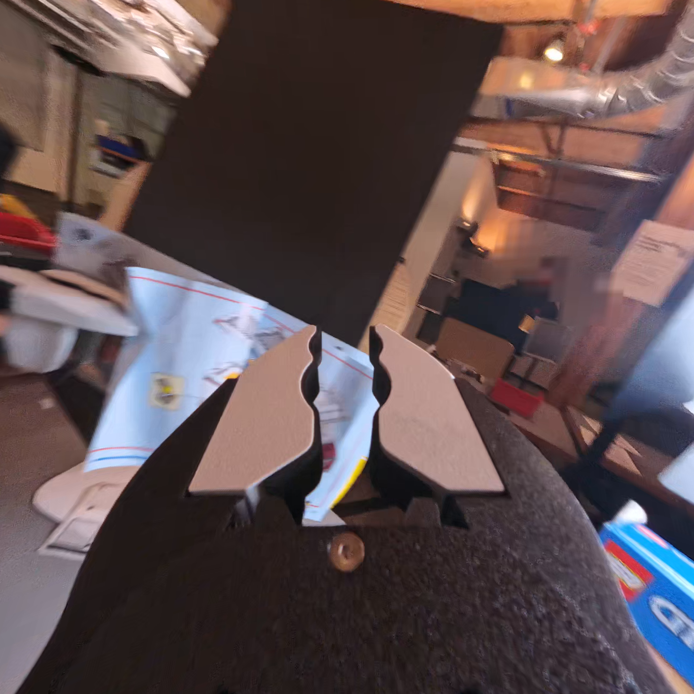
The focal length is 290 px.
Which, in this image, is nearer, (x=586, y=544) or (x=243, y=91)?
(x=586, y=544)

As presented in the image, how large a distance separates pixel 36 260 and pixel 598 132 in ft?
15.989

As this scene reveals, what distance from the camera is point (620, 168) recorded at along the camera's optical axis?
9.814 feet

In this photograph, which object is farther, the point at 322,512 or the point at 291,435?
the point at 322,512

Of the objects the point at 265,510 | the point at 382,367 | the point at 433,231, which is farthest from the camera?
the point at 433,231

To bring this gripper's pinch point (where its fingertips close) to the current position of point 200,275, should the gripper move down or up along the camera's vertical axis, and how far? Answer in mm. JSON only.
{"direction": "up", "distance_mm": 59}

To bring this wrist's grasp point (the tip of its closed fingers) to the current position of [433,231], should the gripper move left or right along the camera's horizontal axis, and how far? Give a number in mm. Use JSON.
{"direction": "right", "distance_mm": 1249}

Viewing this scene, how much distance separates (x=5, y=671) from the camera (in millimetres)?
206

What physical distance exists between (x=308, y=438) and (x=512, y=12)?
3.439 metres

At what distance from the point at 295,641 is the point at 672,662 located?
34.1 centimetres

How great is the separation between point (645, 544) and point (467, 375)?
1.419 m

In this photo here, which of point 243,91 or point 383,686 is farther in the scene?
point 243,91

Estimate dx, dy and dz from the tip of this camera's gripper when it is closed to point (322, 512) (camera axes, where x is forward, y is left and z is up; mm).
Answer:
(87, 19, -140)

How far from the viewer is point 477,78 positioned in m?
0.258

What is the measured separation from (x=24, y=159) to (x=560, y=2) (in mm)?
6383

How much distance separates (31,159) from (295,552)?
7088 mm

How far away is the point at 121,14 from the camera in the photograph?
3.723m

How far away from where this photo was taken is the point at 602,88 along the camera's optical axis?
79.70 inches

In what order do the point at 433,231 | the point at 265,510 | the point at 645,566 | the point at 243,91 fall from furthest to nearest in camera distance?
1. the point at 433,231
2. the point at 243,91
3. the point at 645,566
4. the point at 265,510

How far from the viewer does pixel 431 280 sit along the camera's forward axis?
258.1 centimetres

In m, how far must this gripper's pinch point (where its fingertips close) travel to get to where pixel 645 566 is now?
0.306

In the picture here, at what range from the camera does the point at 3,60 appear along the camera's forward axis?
4101mm

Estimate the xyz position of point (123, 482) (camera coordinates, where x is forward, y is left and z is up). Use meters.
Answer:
(0.351, 0.269, -0.163)

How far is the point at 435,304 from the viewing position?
2625 millimetres

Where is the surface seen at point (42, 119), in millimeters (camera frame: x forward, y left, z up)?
(4482, 4693, 3508)

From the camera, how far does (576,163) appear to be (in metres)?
3.198

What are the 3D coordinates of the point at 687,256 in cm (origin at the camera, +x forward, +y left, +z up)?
(168.1, -196.5, 52.5)
